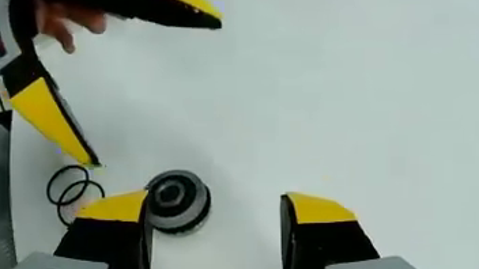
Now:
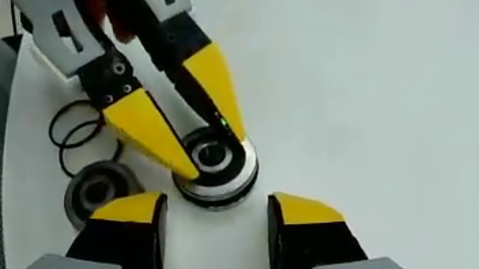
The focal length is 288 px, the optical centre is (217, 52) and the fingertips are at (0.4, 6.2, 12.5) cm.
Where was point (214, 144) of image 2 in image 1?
[172, 184]
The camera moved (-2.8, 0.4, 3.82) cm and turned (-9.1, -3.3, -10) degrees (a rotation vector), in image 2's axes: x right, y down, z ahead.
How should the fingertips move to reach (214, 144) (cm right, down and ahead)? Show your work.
In image 1: (172, 184)
Lens distortion: too large to triangulate
Depth by eye ~ 13.5 cm
Right of the camera ~ -0.1 cm
Down from the camera ~ 4.5 cm
Offset = (right, down, depth) - fingertips = (-0.1, 4.5, 13.5) - (0.4, 6.2, 12.5) = (-0.5, -1.7, 1.0) cm
If I closed now, would that point be between the fingertips? maybe
